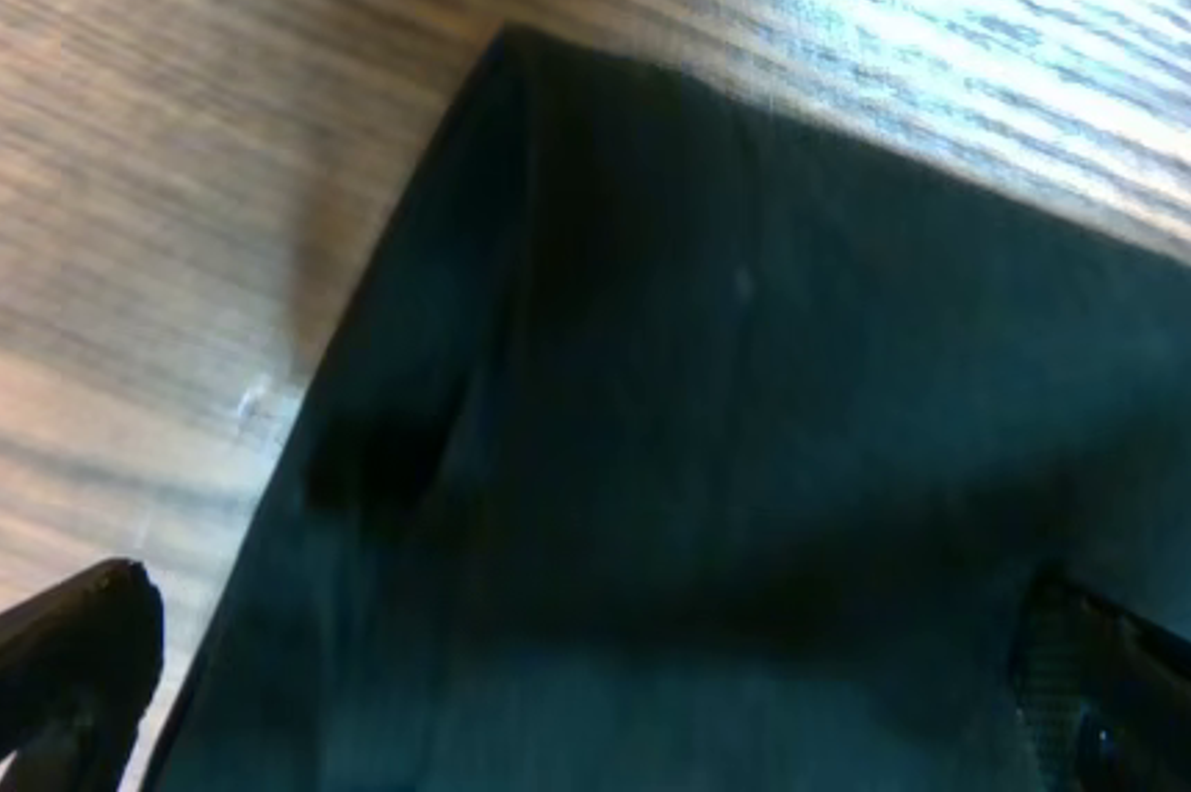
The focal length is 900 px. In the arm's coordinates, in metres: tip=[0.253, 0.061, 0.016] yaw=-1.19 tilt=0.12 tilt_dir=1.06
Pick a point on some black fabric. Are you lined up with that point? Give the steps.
Black fabric: pixel (743, 389)
Going straight down, the gripper lands at: (603, 486)
Gap right in the image ≈ 0.017 m
Gap up in the image ≈ 0.015 m
Image right, in the arm's axes = (cos(yaw), sin(yaw)) = (cos(-1.19), sin(-1.19)) = (0.372, -0.928)
Image up, in the arm's axes = (-sin(yaw), cos(yaw)) = (0.928, 0.372)
Move = gap right * image right + gap up * image up = 0.017 * (0.372, -0.928) + 0.015 * (0.928, 0.372) = (0.020, -0.010) m
Goal = tip + move = (0.253, 0.061) + (0.020, -0.010) = (0.273, 0.051) m
Distance to move = sqrt(0.020^2 + (-0.010)^2) = 0.022 m
Lined up (within 0.02 m)? 0.022 >= 0.02, so no
